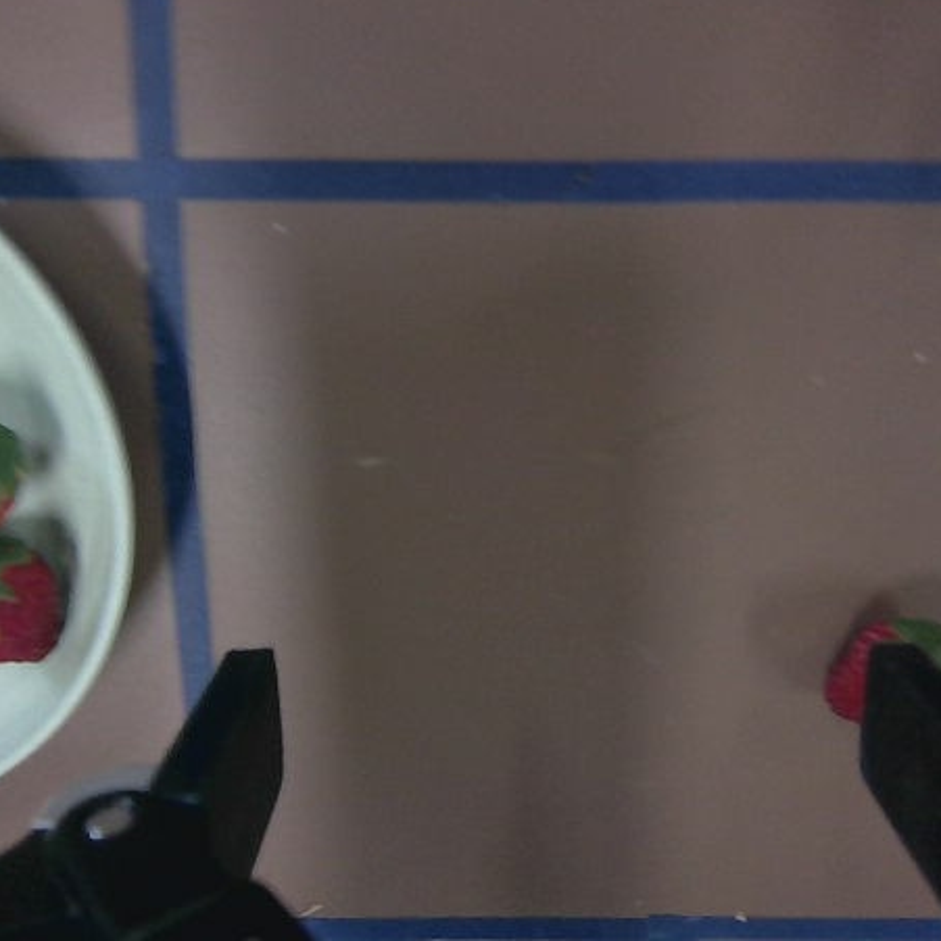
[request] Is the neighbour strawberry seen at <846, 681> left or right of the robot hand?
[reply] Right, that's it.
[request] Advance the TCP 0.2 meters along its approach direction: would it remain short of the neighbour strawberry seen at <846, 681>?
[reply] No.
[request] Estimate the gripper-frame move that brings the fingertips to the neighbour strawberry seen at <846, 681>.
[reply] Move the gripper 0.080 meters right, 0.048 meters down and 0.098 meters forward.
